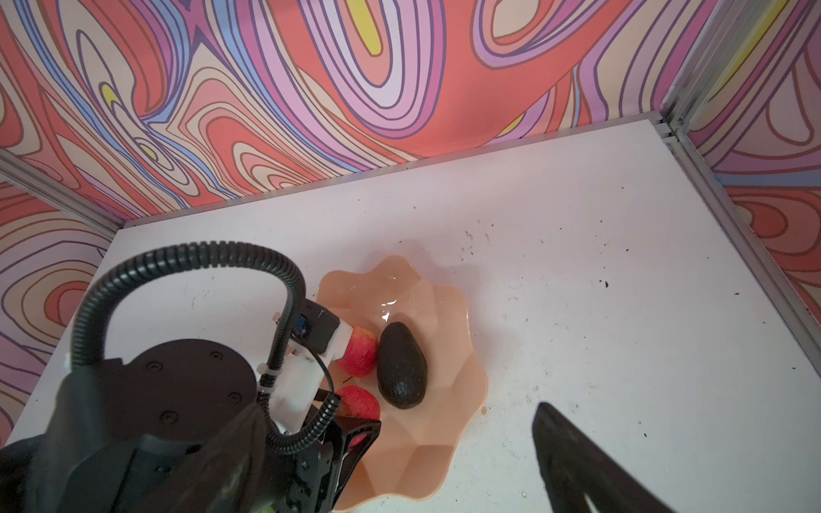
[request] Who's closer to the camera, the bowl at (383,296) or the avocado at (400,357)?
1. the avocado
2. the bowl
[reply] 1. the avocado
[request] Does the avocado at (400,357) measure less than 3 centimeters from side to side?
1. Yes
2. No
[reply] 2. No
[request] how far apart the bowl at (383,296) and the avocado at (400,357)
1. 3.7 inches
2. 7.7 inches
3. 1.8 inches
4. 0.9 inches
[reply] 1. 3.7 inches
